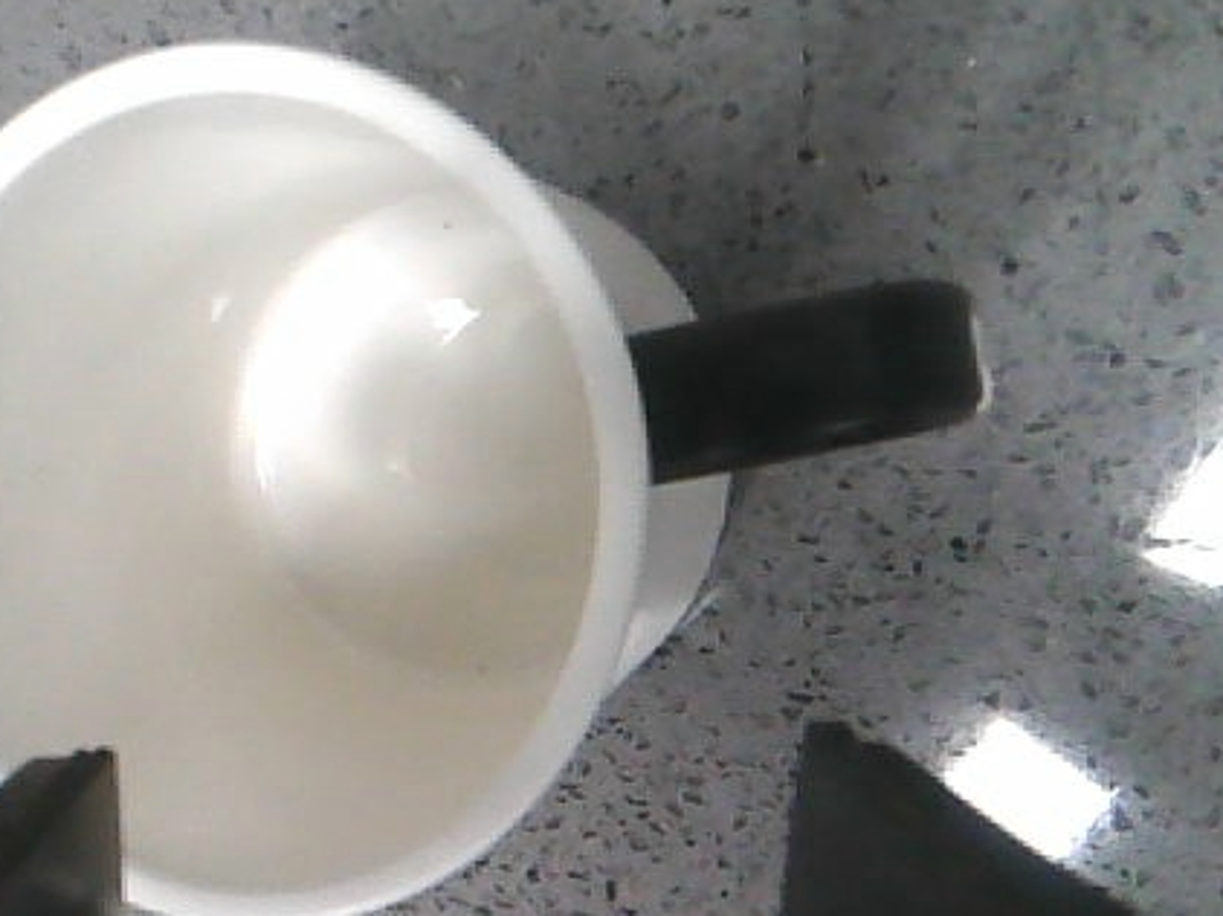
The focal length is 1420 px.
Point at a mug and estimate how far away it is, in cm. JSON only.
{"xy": [291, 453], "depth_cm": 23.8}
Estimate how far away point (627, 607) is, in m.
0.138
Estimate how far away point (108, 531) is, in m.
0.204
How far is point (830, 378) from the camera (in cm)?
14.2
